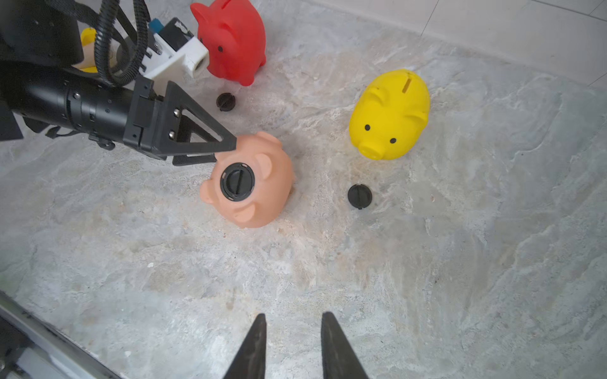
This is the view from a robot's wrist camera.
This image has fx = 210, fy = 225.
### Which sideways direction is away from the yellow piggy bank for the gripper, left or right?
left

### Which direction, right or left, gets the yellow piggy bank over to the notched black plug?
left

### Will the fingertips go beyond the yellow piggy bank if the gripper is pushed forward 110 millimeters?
no

